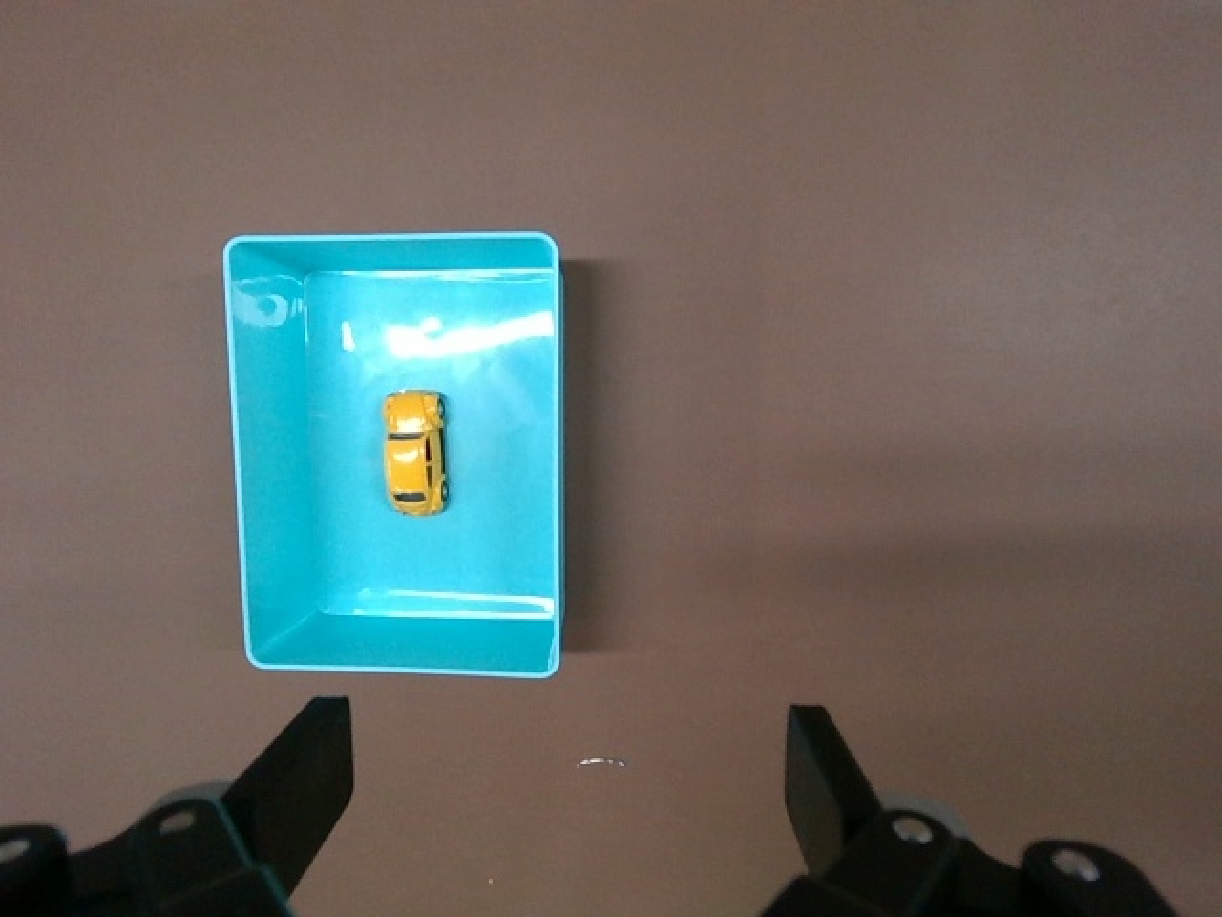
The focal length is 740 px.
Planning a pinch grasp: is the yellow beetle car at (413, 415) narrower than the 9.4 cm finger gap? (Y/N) Y
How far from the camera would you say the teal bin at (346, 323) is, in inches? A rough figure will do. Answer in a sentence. In camera coordinates, the teal bin at (346, 323) has a depth of 25 in.
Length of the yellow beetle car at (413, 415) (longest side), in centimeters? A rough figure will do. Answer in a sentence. Based on the photo, the length of the yellow beetle car at (413, 415) is estimated at 10 cm.
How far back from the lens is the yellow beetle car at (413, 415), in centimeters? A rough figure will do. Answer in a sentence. The yellow beetle car at (413, 415) is at a depth of 60 cm.
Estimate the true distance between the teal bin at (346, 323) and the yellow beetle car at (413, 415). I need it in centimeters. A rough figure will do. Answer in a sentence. The estimated distance from the yellow beetle car at (413, 415) to the teal bin at (346, 323) is 10 cm.
